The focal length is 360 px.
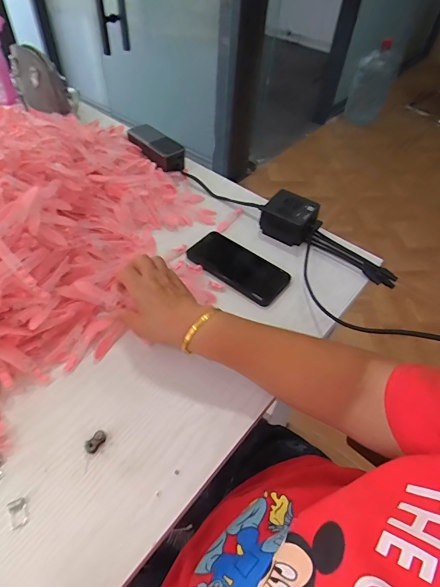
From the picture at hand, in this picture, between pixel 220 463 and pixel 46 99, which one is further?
pixel 46 99

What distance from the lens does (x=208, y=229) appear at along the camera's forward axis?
0.628 metres

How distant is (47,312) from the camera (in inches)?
16.94

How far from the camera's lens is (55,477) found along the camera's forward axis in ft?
1.210

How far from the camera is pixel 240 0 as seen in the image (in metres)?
1.301

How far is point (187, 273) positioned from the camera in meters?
0.546

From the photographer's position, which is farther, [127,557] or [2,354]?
[2,354]

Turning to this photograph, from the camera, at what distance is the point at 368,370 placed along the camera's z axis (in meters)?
0.370

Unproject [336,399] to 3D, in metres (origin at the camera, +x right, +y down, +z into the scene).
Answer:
(0.121, 0.110, 0.378)

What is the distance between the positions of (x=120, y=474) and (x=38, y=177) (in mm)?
425

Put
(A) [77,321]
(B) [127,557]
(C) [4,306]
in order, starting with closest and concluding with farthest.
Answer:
(B) [127,557] → (C) [4,306] → (A) [77,321]

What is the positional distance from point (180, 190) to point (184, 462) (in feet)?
1.584

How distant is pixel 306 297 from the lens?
1.760 feet

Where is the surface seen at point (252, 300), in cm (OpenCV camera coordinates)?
(4.7, 1.1, 53.2)

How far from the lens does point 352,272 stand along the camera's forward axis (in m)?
0.591

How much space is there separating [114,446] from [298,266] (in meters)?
0.370

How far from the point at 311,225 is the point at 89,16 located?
2468 mm

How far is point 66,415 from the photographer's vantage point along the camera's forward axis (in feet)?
1.358

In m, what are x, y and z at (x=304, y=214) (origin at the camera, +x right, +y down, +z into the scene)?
(0.139, -0.131, 0.600)

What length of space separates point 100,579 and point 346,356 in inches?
12.01

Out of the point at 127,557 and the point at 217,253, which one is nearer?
the point at 127,557

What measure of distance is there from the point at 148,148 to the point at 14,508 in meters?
0.616

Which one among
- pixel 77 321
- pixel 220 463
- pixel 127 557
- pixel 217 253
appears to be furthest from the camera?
pixel 217 253
